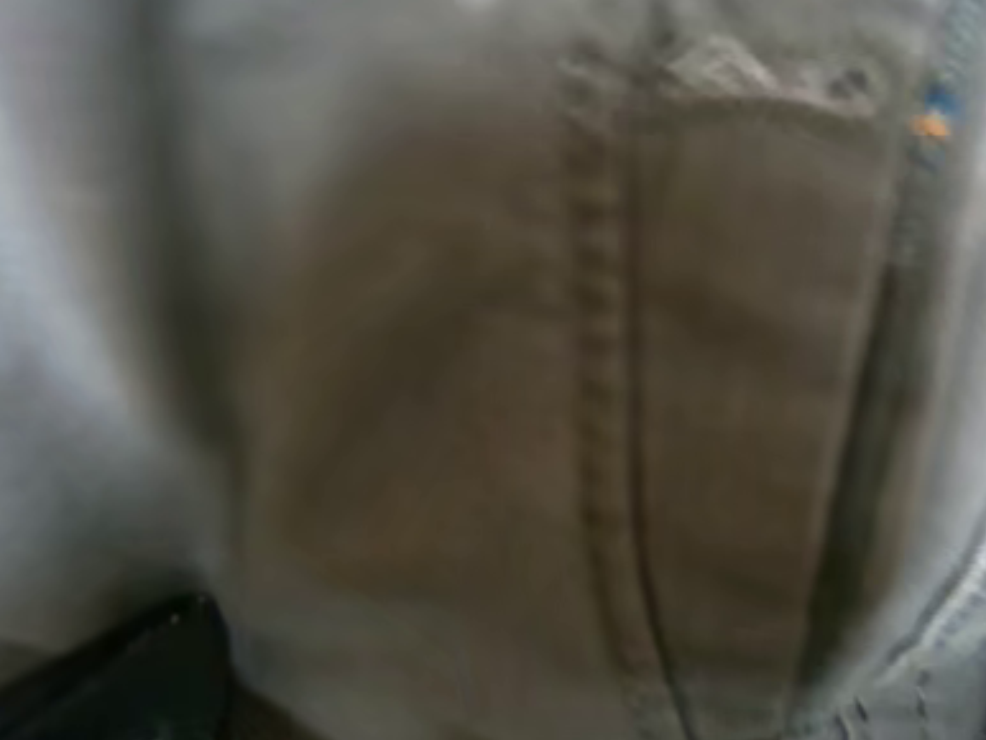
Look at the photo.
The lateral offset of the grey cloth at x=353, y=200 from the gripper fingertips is 3cm to the left.
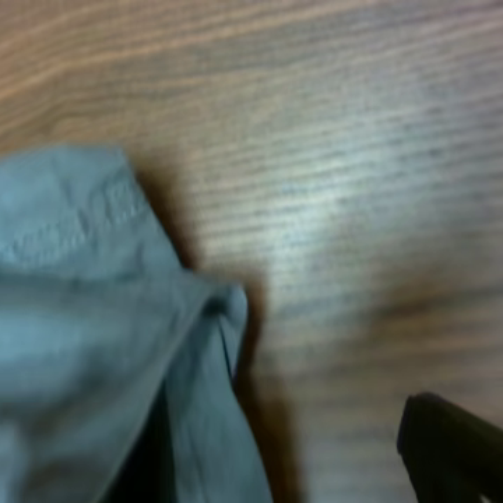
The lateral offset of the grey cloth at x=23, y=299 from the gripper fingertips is 6cm to the left.
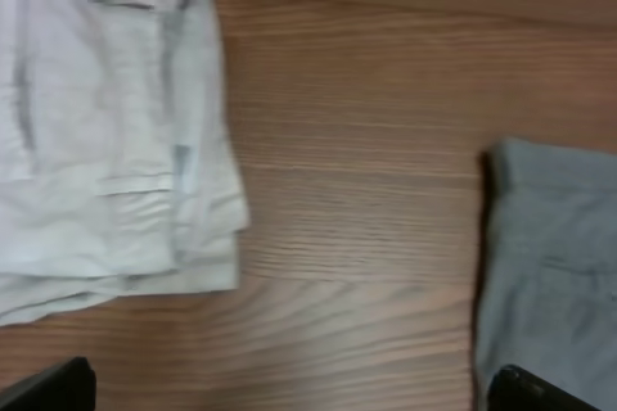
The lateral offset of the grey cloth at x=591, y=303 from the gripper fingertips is 24cm to the right.
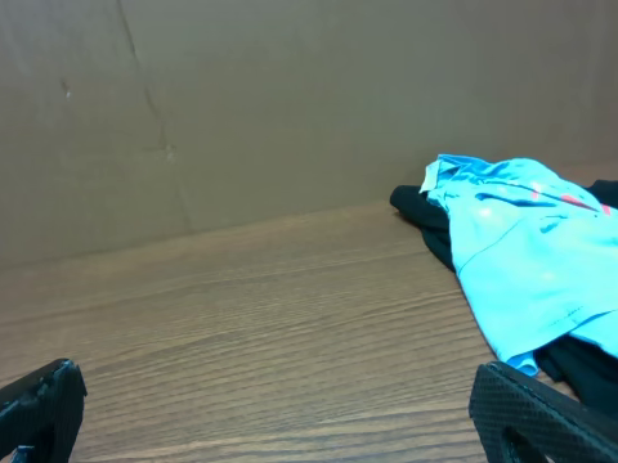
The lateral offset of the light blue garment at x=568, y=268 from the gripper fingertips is 23cm to the right.
